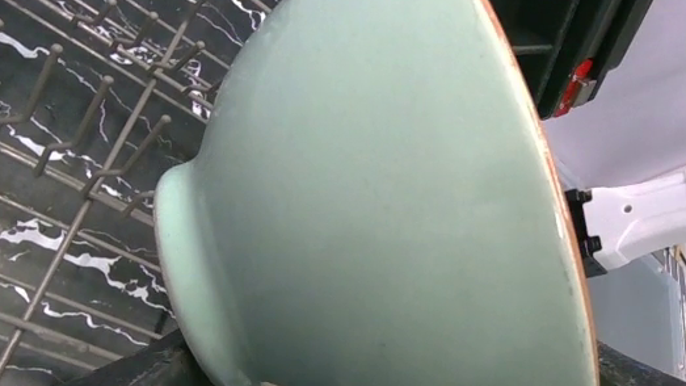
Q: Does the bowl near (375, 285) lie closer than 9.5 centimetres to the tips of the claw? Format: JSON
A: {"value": true}
